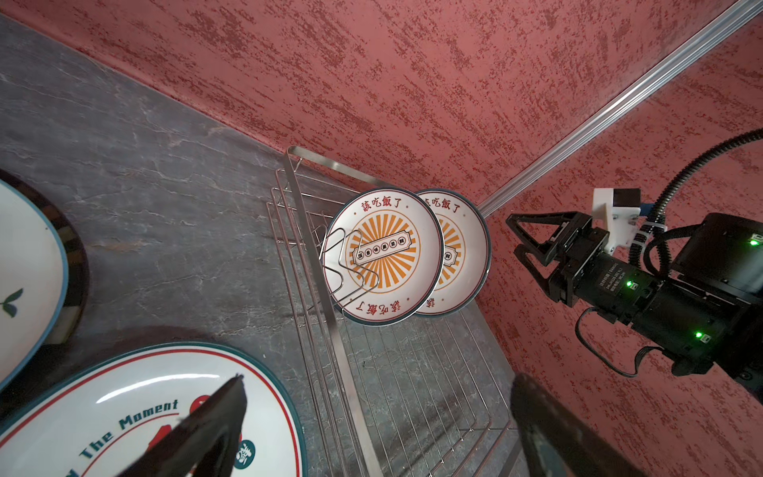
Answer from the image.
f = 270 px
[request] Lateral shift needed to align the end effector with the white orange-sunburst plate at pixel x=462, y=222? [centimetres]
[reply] 13.8 centimetres to the right
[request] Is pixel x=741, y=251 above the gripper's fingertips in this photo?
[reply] yes
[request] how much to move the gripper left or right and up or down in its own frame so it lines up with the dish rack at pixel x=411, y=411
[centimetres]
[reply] 5.1 centimetres to the right and 29.7 centimetres down
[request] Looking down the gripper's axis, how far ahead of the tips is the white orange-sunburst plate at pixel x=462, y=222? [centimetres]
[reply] 32.7 centimetres
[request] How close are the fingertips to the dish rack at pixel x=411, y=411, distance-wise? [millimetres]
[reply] 350 millimetres
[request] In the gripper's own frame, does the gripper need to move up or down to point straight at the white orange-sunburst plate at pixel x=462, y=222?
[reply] down
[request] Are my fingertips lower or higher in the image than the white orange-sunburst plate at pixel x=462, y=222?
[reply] lower
